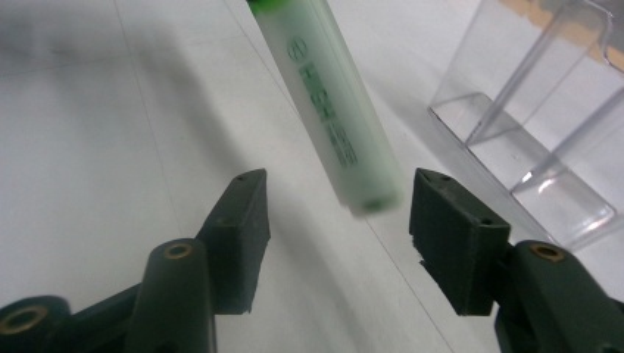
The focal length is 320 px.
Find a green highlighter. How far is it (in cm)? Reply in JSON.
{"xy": [298, 25], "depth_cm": 10.1}
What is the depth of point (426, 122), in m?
0.230
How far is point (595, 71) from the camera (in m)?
0.139
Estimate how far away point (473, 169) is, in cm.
20.7
